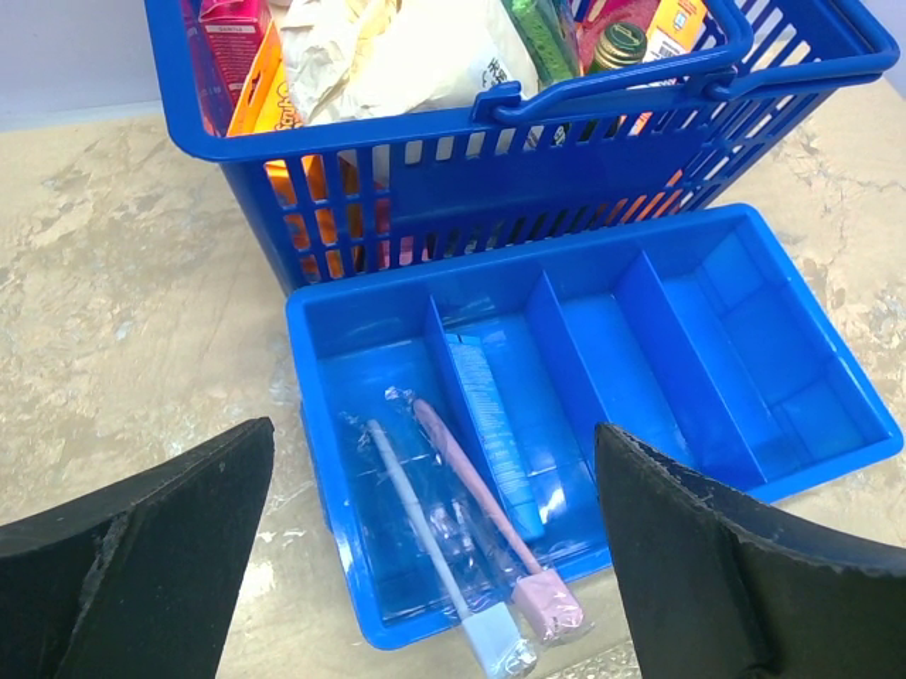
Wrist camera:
Tell me the sideways distance I'd have to cover to line up with the blue divided bin at (677,328). In centimeters, please.
right by 16.0 cm

Looking down the gripper's axis, how far ahead of the tips is the blue divided bin at (677,328) (centimeters)?
18.3 cm

